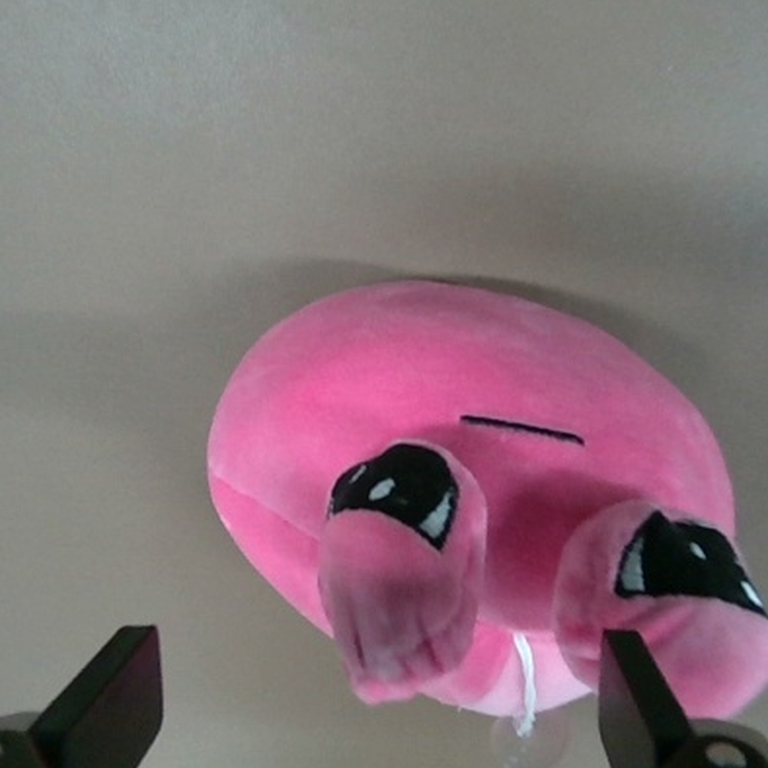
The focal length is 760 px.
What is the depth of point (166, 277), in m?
0.322
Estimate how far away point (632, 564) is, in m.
0.176
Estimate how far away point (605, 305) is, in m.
0.331
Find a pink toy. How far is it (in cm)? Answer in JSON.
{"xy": [470, 486], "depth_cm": 18.3}
